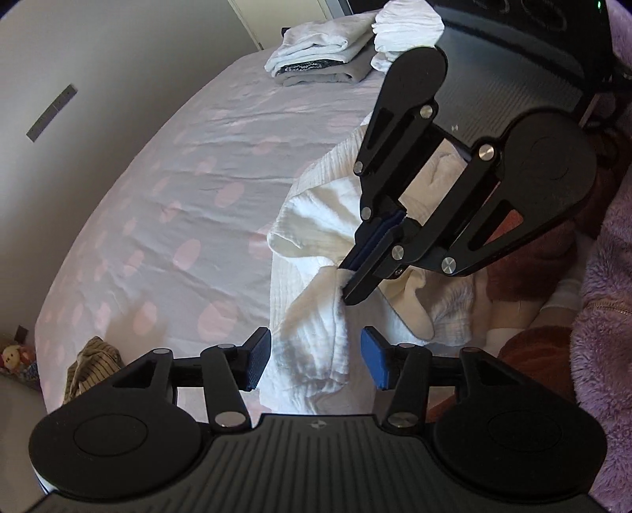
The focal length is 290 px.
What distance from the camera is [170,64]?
1496mm

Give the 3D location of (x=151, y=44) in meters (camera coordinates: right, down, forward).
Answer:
(-1.124, -1.466, 1.318)

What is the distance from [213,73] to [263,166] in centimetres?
188.0

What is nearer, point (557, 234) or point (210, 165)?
point (557, 234)

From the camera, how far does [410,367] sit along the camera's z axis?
0.08 m

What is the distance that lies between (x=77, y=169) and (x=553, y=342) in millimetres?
2116

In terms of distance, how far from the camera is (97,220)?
33.09 inches

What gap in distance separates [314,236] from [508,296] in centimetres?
20.1

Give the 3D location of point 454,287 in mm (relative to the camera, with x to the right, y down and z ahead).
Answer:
(134, 26, 265)

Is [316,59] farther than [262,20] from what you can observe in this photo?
No

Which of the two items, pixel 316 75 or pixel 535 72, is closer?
pixel 535 72

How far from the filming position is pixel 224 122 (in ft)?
2.41

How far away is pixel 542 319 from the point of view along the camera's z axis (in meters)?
0.19

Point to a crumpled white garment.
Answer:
[316, 245]

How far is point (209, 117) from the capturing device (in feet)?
2.72

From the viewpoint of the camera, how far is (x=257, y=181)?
51.5cm

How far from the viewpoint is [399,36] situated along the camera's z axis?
0.46 m

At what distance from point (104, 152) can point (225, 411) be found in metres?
2.04
